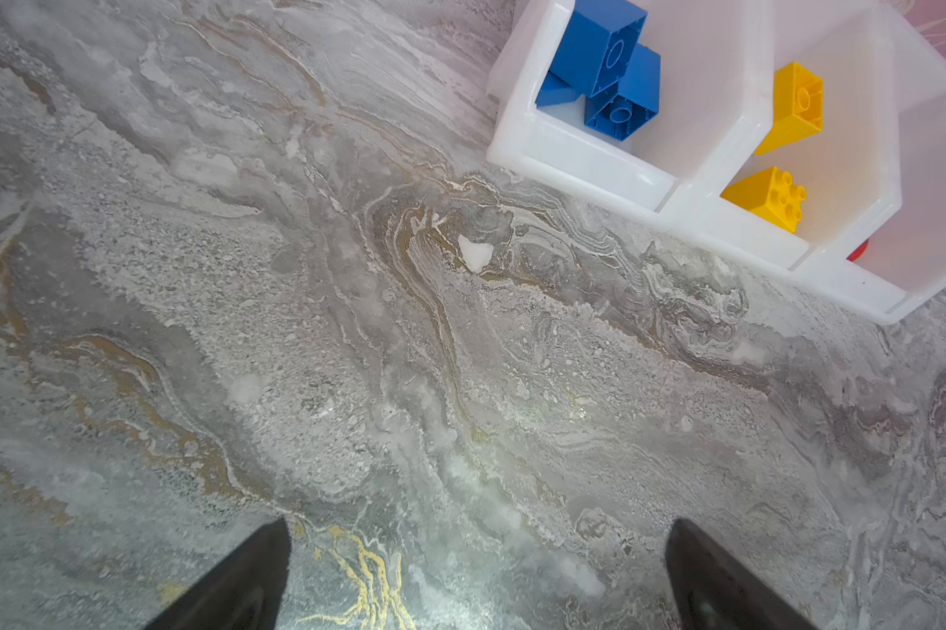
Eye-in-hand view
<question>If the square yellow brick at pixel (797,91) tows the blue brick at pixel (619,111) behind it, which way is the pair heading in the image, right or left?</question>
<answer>right</answer>
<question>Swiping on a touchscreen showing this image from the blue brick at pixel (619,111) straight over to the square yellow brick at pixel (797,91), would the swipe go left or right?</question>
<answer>right</answer>
